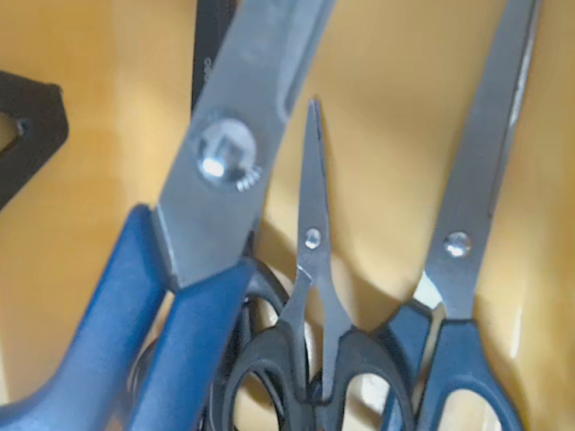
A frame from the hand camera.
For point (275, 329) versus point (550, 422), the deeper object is point (275, 329).
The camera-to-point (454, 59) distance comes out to 16cm.
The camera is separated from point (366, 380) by 18cm.
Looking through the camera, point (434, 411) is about 16cm away.
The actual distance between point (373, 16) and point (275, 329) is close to 10cm.
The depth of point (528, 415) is 16cm.
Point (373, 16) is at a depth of 17cm.
